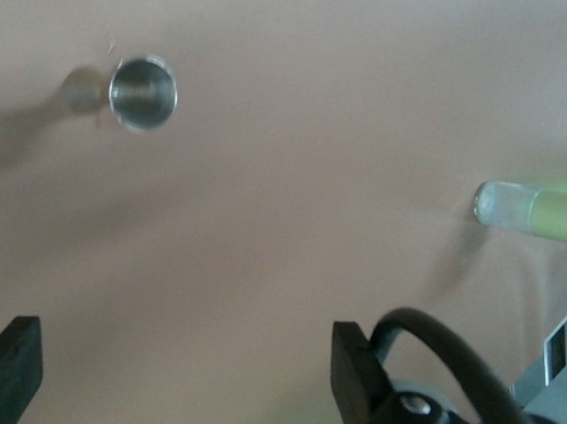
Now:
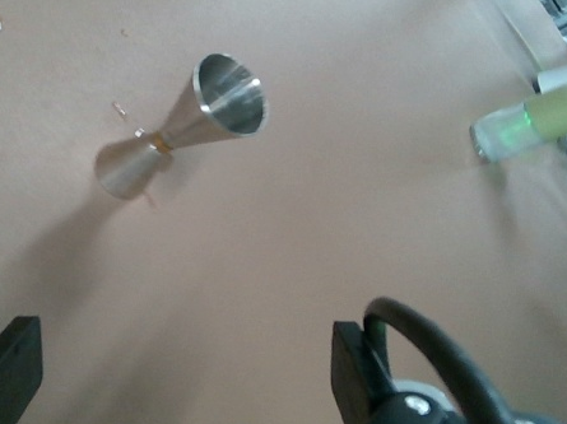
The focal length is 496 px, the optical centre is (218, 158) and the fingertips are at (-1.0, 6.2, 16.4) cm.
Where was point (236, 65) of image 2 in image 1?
[160, 71]
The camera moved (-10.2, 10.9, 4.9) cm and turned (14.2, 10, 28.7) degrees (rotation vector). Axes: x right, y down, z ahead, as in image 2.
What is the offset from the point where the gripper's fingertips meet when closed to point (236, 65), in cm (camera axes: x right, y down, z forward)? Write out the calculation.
Same point in image 1: (160, 71)
Lens distortion: small
With the camera's turn undone = (160, 71) rotated by (-14.2, -10, -28.7) degrees = (68, 251)
Shift in y = 251 - 65 = 186 px
Pixels from centre = 251 - 158 = 93 px
Depth = (focal length × move down - pixels from centre × move ahead) / shift = (496 × 10.9 - 93 × 4.9) / 186 = (5406.4 - 455.7) / 186 = 4950.7 / 186 = 26.6 cm
Right of the camera = (x - centre x) × depth / focal length = (236 - 218) × 26.6 / 496 = 1.0 cm
Down from the camera = (y - centre y) × depth / focal length = (65 - 158) × 26.6 / 496 = -5.0 cm
Offset = (right, down, depth) - fingertips = (1.0, -5.0, 26.6) - (-1.0, 6.2, 16.4) = (2.0, -11.2, 10.2) cm
Between the fingers? no
